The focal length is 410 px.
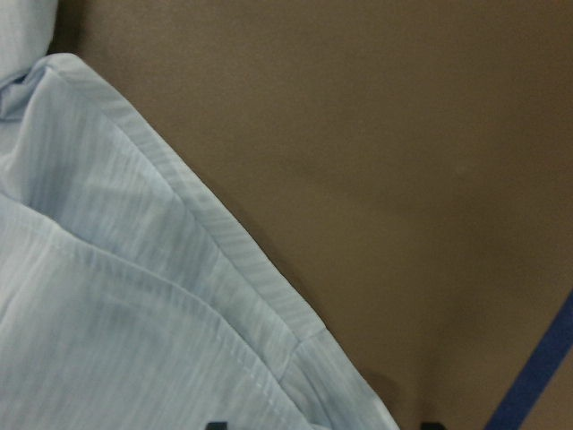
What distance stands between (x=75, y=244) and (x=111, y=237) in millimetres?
13

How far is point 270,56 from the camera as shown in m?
0.160

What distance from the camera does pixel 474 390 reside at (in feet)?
0.491

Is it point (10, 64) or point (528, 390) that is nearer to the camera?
point (528, 390)

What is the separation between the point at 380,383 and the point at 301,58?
0.414 ft

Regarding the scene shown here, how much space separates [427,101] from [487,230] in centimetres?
5.2

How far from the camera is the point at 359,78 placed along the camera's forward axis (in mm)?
156

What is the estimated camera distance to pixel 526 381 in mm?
148

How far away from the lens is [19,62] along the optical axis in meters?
0.169

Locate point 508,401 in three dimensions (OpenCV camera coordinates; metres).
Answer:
(0.079, 0.068, 0.149)

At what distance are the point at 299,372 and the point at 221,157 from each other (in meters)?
0.087

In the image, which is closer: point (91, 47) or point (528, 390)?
point (528, 390)

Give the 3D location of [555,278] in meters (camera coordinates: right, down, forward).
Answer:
(0.095, 0.023, 0.147)

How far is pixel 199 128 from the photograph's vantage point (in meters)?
0.163

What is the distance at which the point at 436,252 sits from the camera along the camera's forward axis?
0.499ft

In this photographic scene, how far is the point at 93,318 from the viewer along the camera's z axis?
6.35 inches

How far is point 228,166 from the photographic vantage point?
16.2 cm

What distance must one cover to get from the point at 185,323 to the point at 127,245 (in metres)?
0.038

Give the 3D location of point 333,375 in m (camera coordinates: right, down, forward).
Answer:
(0.017, 0.060, 0.152)

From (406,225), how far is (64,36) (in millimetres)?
158
